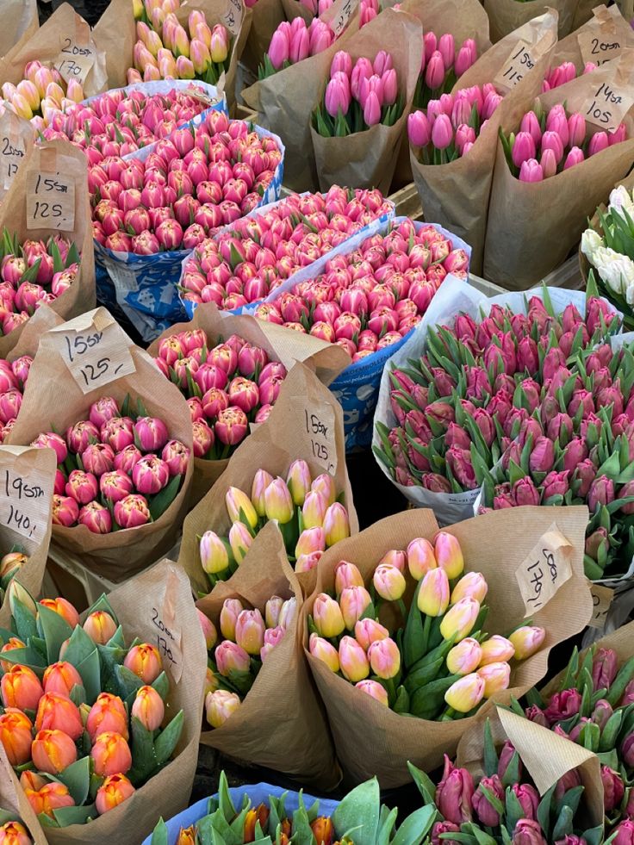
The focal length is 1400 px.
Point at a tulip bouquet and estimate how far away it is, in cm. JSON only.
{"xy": [483, 391], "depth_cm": 181.9}
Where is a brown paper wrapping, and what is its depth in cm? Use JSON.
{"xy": [500, 618], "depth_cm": 159.0}
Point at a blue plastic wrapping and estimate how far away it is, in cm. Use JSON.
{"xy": [160, 270], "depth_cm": 217.3}
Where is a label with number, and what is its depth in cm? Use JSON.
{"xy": [544, 570], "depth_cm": 151.6}
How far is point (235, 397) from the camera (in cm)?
186.4
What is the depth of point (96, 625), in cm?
151.5
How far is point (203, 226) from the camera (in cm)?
219.6
